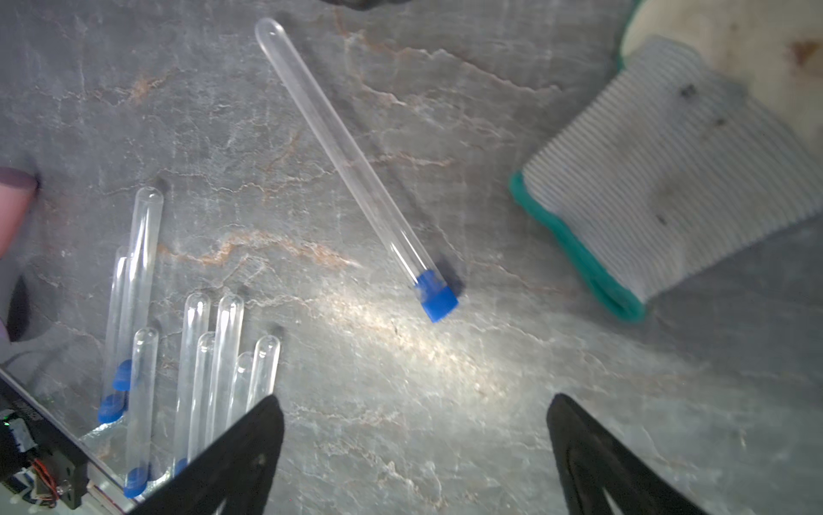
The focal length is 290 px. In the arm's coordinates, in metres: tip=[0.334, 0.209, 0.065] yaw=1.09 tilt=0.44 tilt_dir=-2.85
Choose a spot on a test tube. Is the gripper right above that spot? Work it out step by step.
Test tube: at (147, 213)
Going straight down, the gripper lands at: (448, 341)
Gap right in the picture ≈ -0.213 m
Gap up in the picture ≈ 0.057 m
Picture right, in the arm's axes = (cos(yaw), sin(yaw)) = (cos(1.09), sin(1.09)) = (0.462, 0.887)
Picture up, in the arm's axes = (-sin(yaw), cos(yaw)) = (-0.887, 0.462)
Move = gap right × picture right + gap up × picture up = -0.213 × (0.462, 0.887) + 0.057 × (-0.887, 0.462) = (-0.149, -0.163) m
Goal = tip + move = (0.334, 0.209) + (-0.149, -0.163) = (0.185, 0.046) m
Distance to move = √((-0.149)² + (-0.163)²) = 0.221 m
Lined up (within 0.02 m)? 0.221 ≥ 0.02, so no
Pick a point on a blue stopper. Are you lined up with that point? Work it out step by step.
Blue stopper: at (438, 301)
Going straight down, the gripper lands at: (448, 341)
Gap right in the picture ≈ -0.003 m
Gap up in the picture ≈ 0.023 m
Picture right, in the arm's axes = (cos(yaw), sin(yaw)) = (cos(1.09), sin(1.09)) = (0.462, 0.887)
Picture up, in the arm's axes = (-sin(yaw), cos(yaw)) = (-0.887, 0.462)
Move = gap right × picture right + gap up × picture up = -0.003 × (0.462, 0.887) + 0.023 × (-0.887, 0.462) = (-0.022, 0.008) m
Goal = tip + move = (0.334, 0.209) + (-0.022, 0.008) = (0.312, 0.217) m
Distance to move = √((-0.022)² + 0.008²) = 0.023 m
Lined up (within 0.02 m)? 0.023 ≥ 0.02, so no
